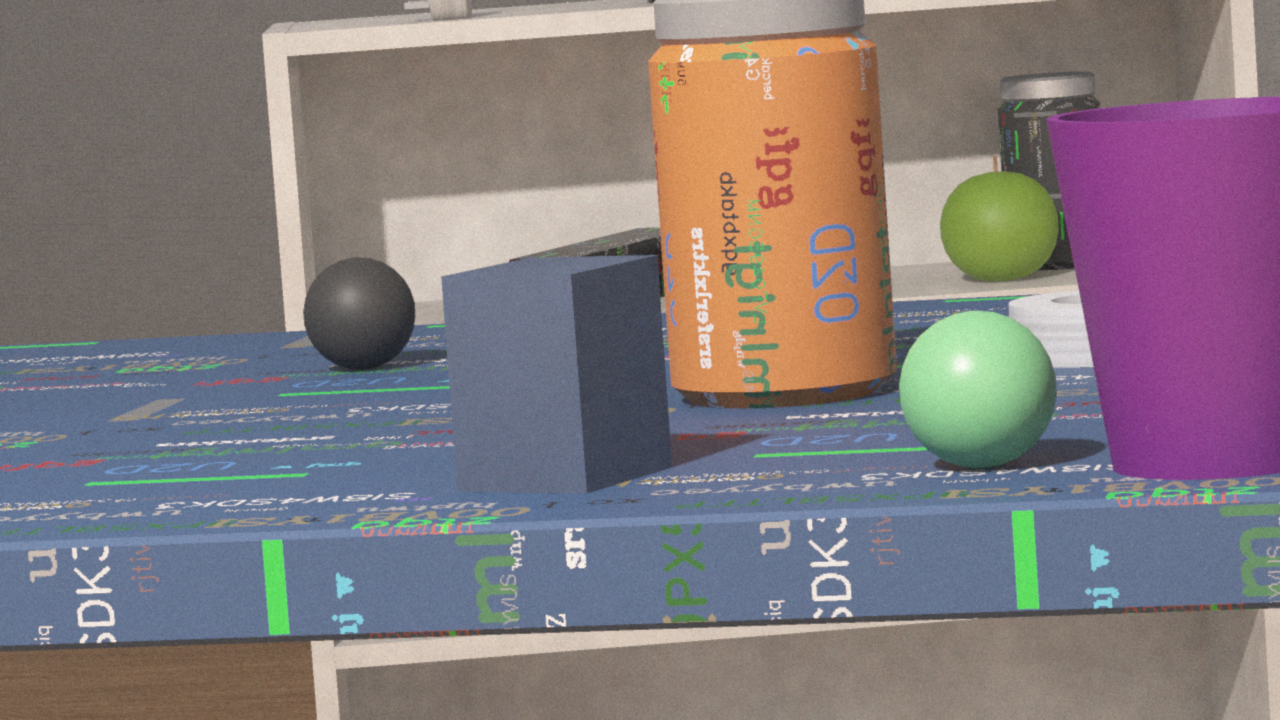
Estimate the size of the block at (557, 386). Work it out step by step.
Real size ≈ 6.9 cm
Endpoints: (548, 257), (565, 492)
Size in the image = √((565 − 548)² + (492 − 257)²) = 236 px
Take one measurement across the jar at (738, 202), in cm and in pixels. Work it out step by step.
Real size ≈ 7.1 cm
Endpoints: (659, 207), (885, 193)
Size in the image = √((885 − 659)² + (207 − 193)²) = 226 px
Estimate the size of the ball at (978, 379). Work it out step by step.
Real size ≈ 4.2 cm
Endpoints: (978, 311), (978, 467)
Size in the image = 467 − 311 = 156 px
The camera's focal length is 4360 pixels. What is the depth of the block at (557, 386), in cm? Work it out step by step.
Distance from the camera = focal length × real size ÷ size in the image = 4360 × 6.9 ÷ 236 = 127.5 cm
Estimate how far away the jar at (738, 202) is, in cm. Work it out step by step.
Distance from the camera = focal length × real size ÷ size in the image = 4360 × 7.1 ÷ 226 = 137.0 cm
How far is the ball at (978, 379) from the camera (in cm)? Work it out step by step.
Distance from the camera = focal length × real size ÷ size in the image = 4360 × 4.2 ÷ 156 = 117.4 cm
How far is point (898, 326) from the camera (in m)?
1.56
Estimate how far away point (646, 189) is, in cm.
291.8
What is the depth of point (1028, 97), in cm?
281.4
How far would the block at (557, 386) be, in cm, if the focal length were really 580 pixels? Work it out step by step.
Distance from the camera = focal length × real size ÷ size in the image = 580 × 6.9 ÷ 236 = 17.0 cm
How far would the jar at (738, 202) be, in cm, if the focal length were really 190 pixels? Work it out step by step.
Distance from the camera = focal length × real size ÷ size in the image = 190 × 7.1 ÷ 226 = 6.0 cm
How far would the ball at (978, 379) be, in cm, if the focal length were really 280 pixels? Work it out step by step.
Distance from the camera = focal length × real size ÷ size in the image = 280 × 4.2 ÷ 156 = 7.5 cm
